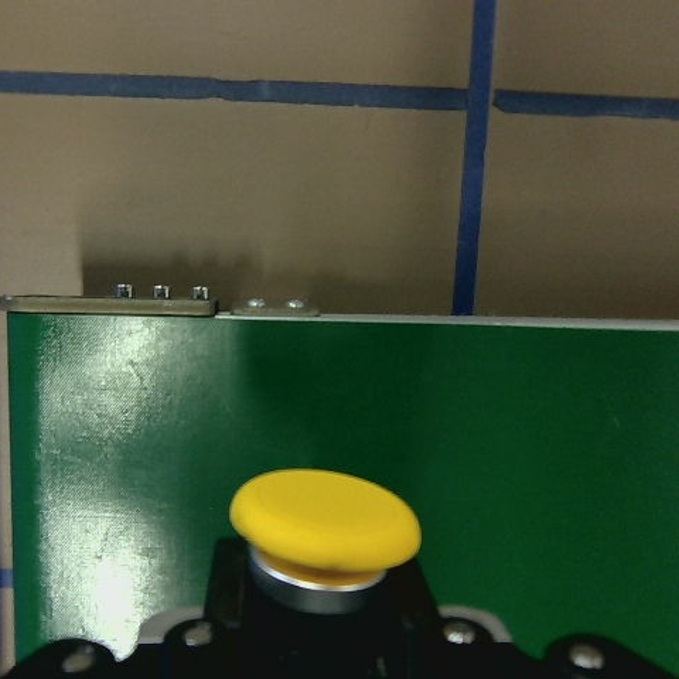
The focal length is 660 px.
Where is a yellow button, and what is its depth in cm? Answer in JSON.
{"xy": [314, 519], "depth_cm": 14.5}
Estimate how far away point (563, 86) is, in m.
0.30
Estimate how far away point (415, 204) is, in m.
0.30
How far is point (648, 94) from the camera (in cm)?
29.8
